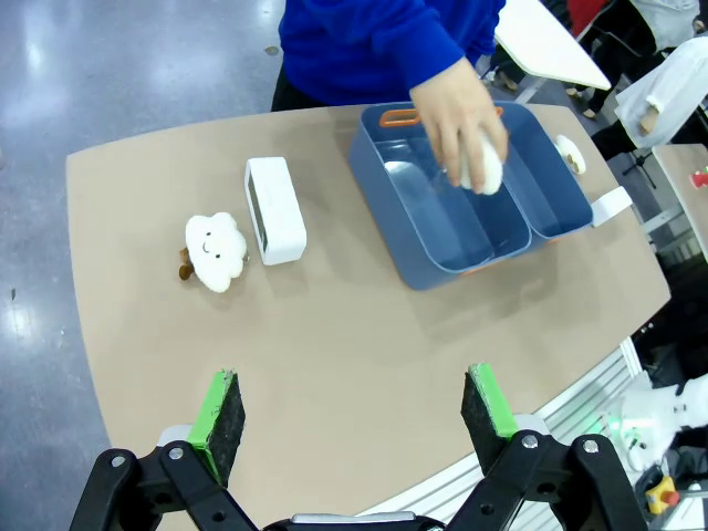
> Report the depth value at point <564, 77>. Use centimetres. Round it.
107 centimetres
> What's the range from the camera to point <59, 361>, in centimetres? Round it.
107 centimetres
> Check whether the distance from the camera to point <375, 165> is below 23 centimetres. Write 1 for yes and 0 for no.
0
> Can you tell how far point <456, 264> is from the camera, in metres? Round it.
0.60 metres
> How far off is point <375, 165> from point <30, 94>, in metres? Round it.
1.95 metres
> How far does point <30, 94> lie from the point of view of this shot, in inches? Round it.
53 inches
